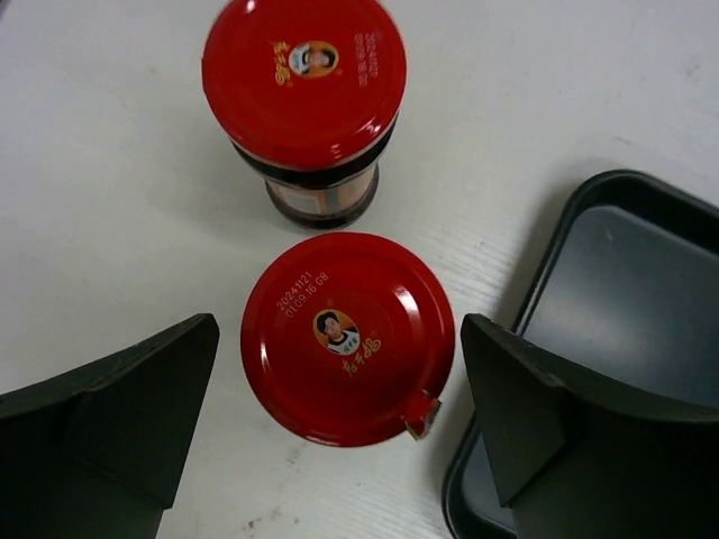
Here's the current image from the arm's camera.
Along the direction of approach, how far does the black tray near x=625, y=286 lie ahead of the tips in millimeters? 86 mm
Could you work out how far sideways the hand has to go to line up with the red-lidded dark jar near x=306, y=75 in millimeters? left: 10 mm
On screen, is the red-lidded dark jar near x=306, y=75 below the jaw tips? no
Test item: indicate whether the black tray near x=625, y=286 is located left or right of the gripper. right
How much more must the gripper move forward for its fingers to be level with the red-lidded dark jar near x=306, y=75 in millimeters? 55 mm
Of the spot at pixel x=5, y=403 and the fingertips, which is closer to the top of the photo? the fingertips
